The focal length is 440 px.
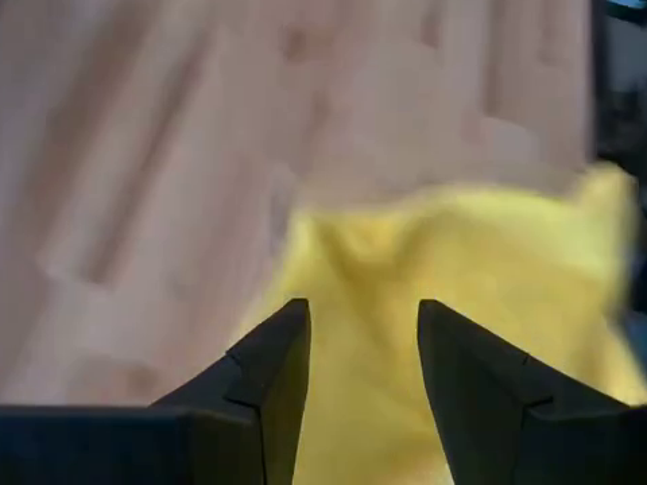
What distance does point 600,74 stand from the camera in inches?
14.66

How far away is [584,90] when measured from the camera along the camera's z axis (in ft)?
1.203

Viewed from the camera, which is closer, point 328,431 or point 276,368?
point 276,368

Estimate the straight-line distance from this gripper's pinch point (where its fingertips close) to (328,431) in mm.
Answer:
152

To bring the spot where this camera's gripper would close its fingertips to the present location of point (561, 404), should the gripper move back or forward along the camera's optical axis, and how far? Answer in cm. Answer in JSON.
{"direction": "back", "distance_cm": 5.1}

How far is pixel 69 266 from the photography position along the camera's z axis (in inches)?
10.50

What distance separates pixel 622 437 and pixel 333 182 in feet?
0.902

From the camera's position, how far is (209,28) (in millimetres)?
342

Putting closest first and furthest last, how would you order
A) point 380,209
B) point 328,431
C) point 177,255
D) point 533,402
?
point 533,402, point 328,431, point 177,255, point 380,209

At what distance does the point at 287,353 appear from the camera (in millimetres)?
77

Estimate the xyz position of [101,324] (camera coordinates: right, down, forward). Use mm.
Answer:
(-131, 48, 258)

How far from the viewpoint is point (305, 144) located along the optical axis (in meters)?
0.316

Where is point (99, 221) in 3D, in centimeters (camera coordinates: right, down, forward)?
(-14.3, -1.3, 27.9)

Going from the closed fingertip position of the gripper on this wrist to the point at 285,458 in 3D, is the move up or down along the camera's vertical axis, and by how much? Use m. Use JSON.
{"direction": "down", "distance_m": 0.019}

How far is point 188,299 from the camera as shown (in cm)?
26.9

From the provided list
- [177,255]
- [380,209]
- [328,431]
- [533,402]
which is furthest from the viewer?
[380,209]

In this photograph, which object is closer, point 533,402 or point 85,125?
point 533,402

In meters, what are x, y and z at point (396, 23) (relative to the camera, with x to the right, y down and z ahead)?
(0.062, -0.185, 0.368)

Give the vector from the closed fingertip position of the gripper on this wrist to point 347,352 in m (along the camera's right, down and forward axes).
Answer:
(0.002, 0.042, 0.135)

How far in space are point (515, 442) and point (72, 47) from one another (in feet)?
1.234

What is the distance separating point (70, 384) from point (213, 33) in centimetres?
26.8

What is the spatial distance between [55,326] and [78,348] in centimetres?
1.9

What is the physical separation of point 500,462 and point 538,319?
0.665ft

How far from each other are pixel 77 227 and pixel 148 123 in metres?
0.087

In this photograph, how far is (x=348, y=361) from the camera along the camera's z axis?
244 mm

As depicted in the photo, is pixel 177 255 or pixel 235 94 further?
pixel 235 94

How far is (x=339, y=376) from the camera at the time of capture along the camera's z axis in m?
0.242
